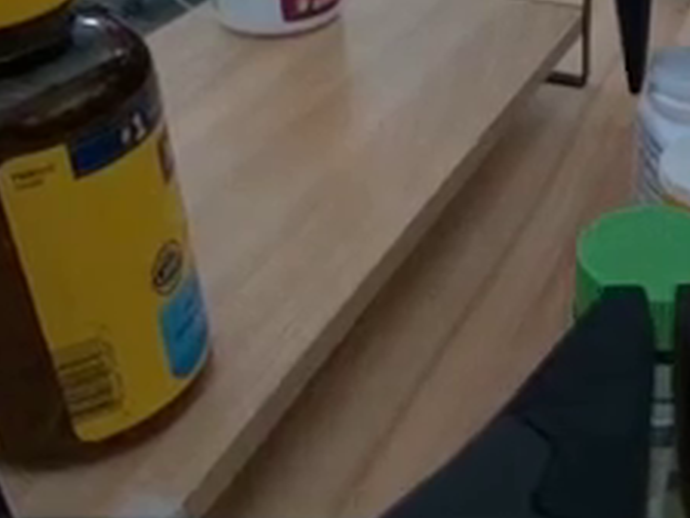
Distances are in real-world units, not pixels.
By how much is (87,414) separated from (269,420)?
0.05 m

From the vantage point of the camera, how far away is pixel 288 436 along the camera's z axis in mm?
360

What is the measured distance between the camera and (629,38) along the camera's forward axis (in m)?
0.38

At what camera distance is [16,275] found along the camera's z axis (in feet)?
0.85

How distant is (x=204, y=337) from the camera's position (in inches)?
12.39

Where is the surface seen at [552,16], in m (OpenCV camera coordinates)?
(0.109, -0.128, 0.512)

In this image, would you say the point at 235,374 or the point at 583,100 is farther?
the point at 583,100

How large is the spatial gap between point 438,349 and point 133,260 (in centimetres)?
14.9

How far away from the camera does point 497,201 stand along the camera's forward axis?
46.3 cm

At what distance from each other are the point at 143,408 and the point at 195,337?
2.4 cm

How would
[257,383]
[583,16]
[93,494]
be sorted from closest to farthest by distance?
[93,494], [257,383], [583,16]

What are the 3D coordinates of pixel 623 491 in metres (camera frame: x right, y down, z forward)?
(0.018, 0.015, 0.063)

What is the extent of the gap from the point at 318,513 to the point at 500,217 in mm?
174

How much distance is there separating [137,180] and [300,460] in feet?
0.42

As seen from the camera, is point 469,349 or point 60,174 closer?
point 60,174

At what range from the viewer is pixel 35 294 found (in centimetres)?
26.2

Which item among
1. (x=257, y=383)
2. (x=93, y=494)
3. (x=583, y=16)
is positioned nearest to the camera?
(x=93, y=494)

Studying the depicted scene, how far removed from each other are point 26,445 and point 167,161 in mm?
83

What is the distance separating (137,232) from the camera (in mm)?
269

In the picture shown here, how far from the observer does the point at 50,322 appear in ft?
0.88

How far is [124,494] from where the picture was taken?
0.29m

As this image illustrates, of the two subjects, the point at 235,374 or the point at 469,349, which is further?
the point at 469,349

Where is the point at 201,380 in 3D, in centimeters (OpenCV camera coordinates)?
(-4.0, 3.5, 31.9)
